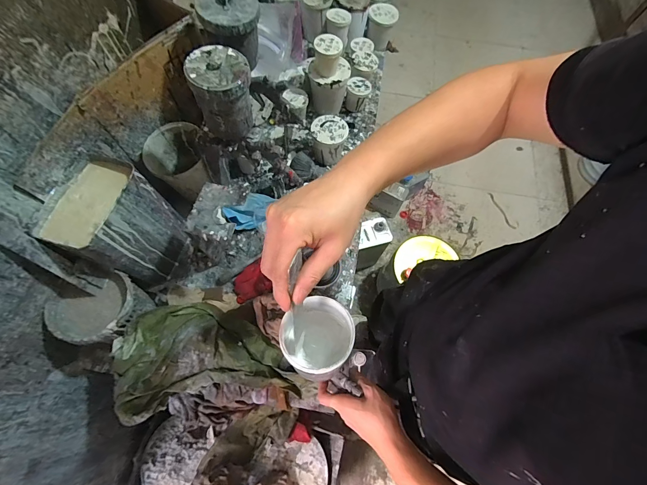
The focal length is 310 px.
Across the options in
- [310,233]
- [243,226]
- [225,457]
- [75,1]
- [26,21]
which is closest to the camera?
[310,233]

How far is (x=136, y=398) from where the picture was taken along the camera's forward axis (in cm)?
55.5

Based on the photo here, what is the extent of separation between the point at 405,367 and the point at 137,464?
83.3cm

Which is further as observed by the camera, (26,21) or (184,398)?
(184,398)

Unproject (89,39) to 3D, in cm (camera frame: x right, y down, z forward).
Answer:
(-40.3, -34.9, 52.7)

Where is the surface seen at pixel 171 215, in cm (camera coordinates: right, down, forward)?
(-32.1, -5.7, 64.6)

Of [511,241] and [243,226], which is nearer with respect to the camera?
[243,226]

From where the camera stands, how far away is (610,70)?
0.806 feet

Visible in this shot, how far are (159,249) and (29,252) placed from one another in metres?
0.20

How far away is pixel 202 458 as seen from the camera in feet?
2.80

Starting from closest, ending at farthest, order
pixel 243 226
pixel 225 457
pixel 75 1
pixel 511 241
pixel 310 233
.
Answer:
1. pixel 310 233
2. pixel 75 1
3. pixel 243 226
4. pixel 225 457
5. pixel 511 241

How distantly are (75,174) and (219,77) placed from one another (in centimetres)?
30.7

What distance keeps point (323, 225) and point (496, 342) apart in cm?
19.0

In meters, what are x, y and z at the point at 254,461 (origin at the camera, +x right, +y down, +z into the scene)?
(-0.195, 0.620, 0.867)

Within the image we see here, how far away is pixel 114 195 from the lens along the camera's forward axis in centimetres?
51.4

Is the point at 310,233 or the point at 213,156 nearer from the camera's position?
the point at 310,233

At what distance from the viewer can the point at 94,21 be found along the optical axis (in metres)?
0.54

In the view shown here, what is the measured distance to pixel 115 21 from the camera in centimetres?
57.5

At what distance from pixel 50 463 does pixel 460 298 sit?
0.81 m

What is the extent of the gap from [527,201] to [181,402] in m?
1.62

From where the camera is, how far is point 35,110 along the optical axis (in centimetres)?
46.1

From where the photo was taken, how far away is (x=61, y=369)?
590 millimetres

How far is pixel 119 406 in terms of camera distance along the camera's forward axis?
554 millimetres
